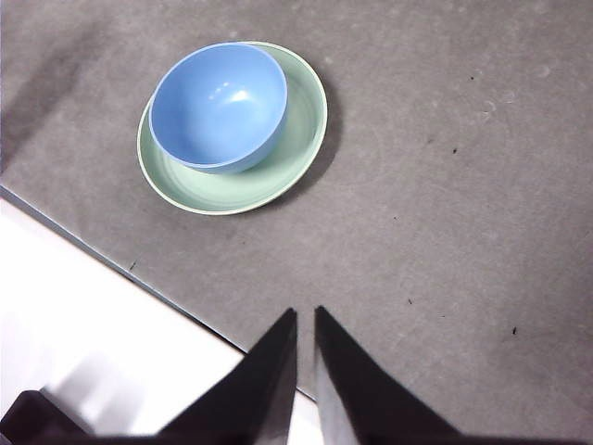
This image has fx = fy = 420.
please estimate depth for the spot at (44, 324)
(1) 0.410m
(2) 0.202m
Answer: 1
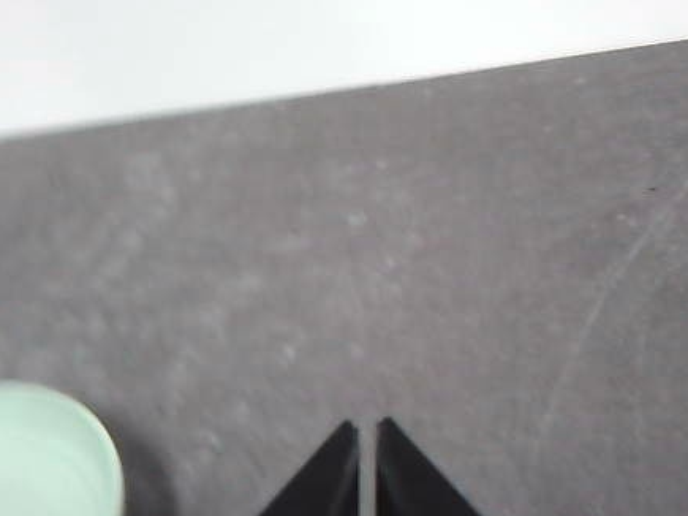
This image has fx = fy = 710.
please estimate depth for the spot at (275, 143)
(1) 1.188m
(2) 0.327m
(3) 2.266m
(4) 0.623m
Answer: 4
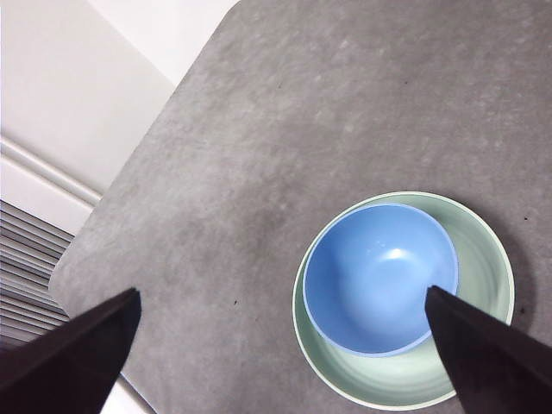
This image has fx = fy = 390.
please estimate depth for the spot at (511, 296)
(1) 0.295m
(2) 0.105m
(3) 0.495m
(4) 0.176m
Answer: 1
